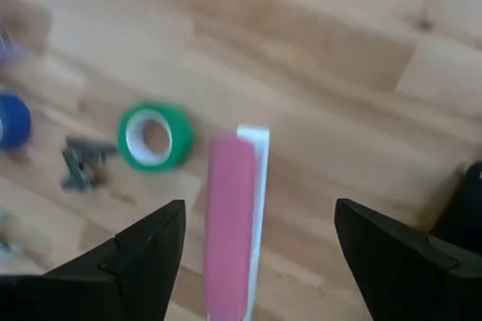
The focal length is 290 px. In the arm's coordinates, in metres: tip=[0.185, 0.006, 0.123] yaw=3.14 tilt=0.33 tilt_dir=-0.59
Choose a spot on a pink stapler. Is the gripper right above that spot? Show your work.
Pink stapler: at (232, 222)
Spot straight below the gripper: (296, 154)
Error right in the image ~ -0.034 m
Error up in the image ~ -0.035 m
Image right, in the arm's axes = (cos(yaw), sin(yaw)) = (cos(3.14), sin(3.14)) = (-1.000, 0.002)
Image up, in the arm's axes = (-sin(yaw), cos(yaw)) = (-0.002, -1.000)
Move = error right * image right + error up * image up = -0.034 * (-1.000, 0.002) + (-0.035) * (-0.002, -1.000) = (0.034, 0.035) m
New position = tip + move = (0.185, 0.006) + (0.034, 0.035) = (0.219, 0.041) m
Length of the move = sqrt(0.034**2 + 0.035**2) = 0.049 m
Lined up (within 0.02 m)? 0.049 >= 0.02, so no
